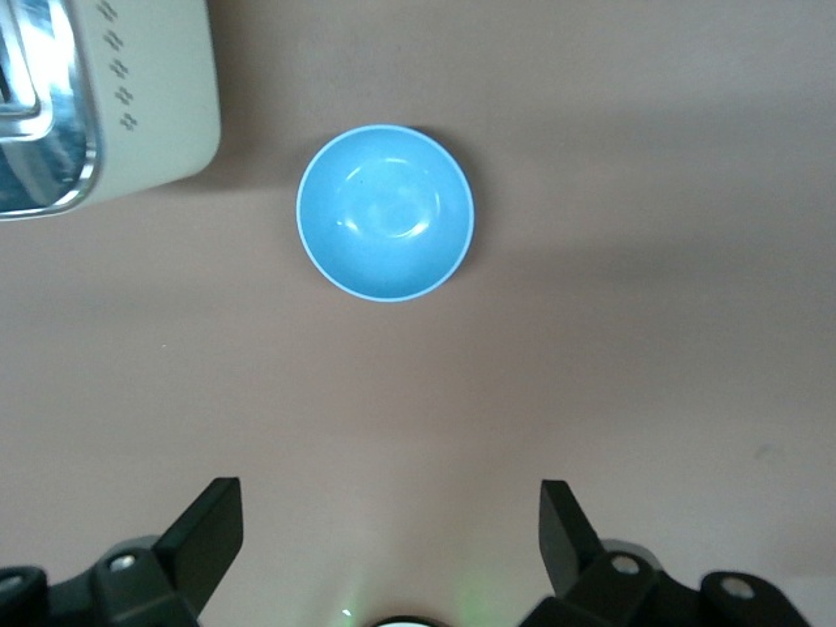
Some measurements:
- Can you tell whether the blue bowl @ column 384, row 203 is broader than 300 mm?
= nope
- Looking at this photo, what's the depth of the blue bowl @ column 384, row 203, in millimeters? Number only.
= 421
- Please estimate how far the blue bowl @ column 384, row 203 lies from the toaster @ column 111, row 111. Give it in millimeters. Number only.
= 208
